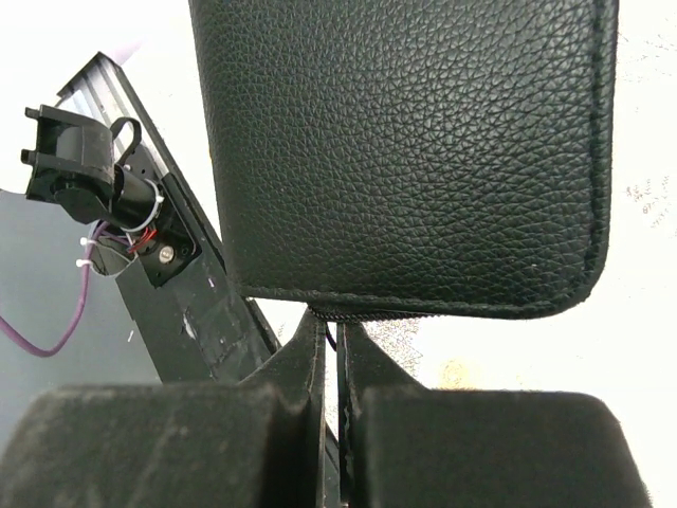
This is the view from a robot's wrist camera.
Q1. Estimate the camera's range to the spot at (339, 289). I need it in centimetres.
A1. 10 centimetres

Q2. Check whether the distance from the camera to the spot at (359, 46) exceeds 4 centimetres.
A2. Yes

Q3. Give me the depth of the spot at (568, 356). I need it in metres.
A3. 0.30 metres

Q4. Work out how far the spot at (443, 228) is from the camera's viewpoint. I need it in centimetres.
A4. 9 centimetres

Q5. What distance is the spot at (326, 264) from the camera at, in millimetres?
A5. 100 millimetres

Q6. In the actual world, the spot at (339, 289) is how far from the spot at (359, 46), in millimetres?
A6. 54 millimetres

